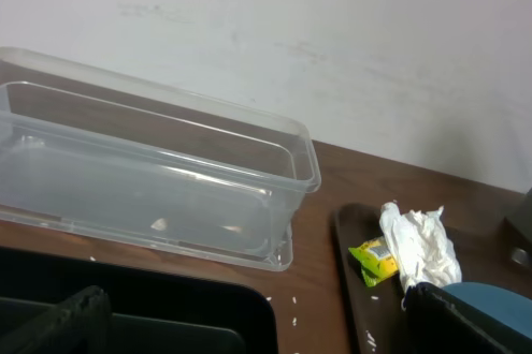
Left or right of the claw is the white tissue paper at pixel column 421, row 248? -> For the white tissue paper at pixel column 421, row 248, it's right.
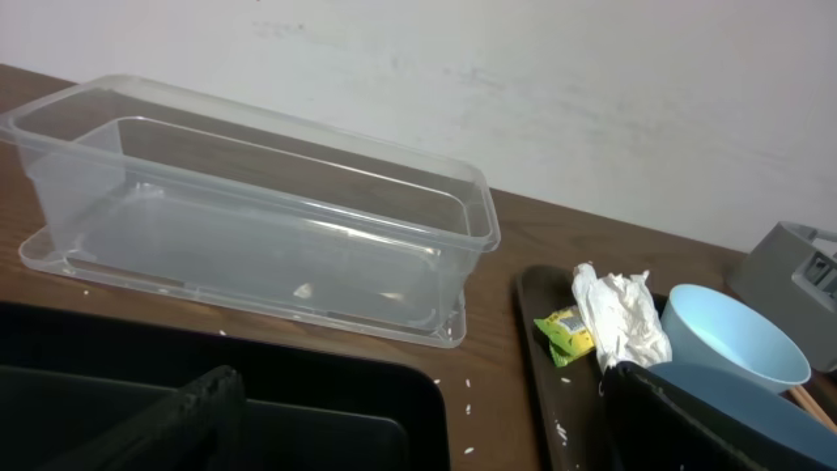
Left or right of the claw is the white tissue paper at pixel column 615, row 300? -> For the white tissue paper at pixel column 615, row 300, it's right.
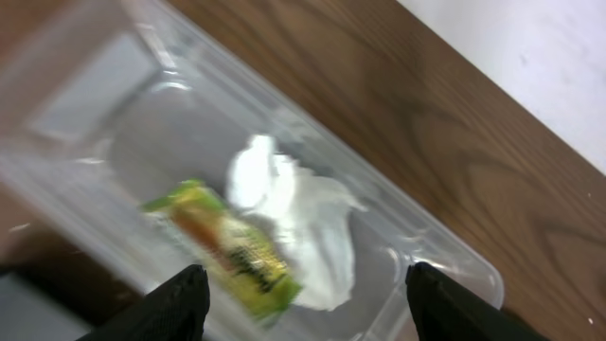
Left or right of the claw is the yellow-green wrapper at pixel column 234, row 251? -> For the yellow-green wrapper at pixel column 234, row 251, it's left.
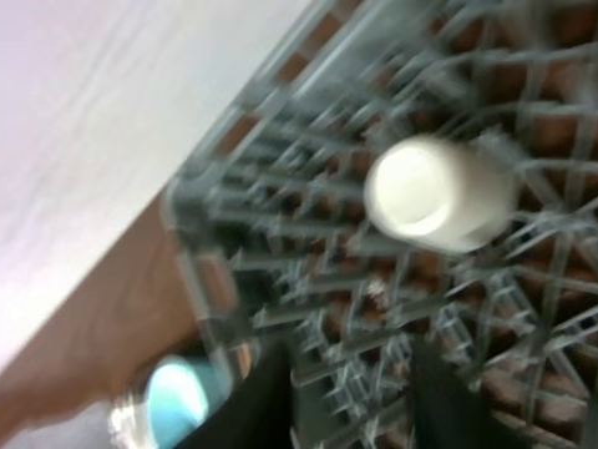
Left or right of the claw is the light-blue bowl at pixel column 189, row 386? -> For the light-blue bowl at pixel column 189, row 386, it's left.
